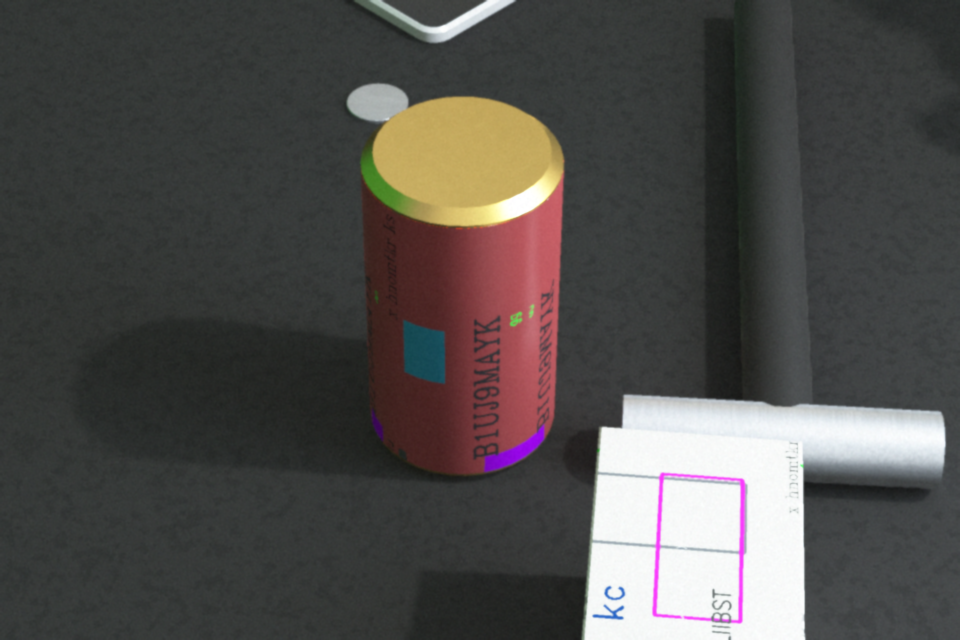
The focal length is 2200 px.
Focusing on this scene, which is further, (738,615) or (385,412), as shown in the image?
(385,412)

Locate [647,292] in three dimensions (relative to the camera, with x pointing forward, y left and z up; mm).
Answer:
(846, -64, 11)

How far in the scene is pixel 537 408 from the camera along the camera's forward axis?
0.765m

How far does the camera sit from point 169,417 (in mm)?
795

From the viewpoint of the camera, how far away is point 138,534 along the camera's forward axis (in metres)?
0.754

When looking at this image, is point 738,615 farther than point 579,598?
No

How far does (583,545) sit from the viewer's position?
75.1cm

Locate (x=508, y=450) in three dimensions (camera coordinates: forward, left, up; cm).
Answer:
(76.7, -1.0, -4.5)

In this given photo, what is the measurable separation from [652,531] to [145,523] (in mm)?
194

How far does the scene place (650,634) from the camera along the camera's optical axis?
0.630 meters

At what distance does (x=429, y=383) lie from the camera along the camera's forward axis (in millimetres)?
741

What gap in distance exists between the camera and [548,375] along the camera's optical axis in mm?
763

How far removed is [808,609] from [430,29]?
0.345 meters

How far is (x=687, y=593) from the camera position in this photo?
25.24 inches

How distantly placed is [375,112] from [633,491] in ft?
0.998

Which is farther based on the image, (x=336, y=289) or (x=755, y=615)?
(x=336, y=289)

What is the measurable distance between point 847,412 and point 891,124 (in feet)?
0.670
